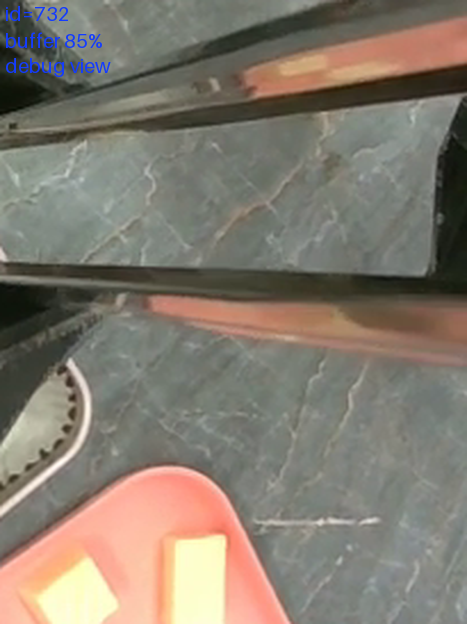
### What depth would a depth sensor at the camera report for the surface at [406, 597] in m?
0.420 meters.

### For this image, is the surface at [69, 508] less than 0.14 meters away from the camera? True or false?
False.

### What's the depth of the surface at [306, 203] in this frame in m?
0.389 meters.

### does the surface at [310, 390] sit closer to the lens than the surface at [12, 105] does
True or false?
False.

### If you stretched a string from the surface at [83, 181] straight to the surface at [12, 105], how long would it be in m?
0.216 meters.

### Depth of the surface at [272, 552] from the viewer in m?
0.384 meters.

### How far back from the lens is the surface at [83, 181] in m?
0.338 meters.

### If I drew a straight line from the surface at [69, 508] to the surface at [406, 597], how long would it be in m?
0.171 meters.

